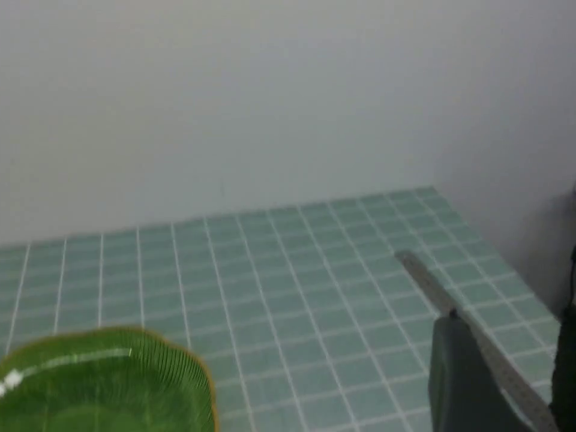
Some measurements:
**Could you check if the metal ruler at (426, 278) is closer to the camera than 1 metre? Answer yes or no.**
Yes

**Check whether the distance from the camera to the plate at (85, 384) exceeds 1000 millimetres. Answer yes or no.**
No

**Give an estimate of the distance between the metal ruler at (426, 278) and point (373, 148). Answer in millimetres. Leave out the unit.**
209

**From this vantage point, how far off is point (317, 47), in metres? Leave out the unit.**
0.656

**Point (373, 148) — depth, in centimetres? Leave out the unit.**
76.3

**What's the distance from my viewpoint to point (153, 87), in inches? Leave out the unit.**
25.3

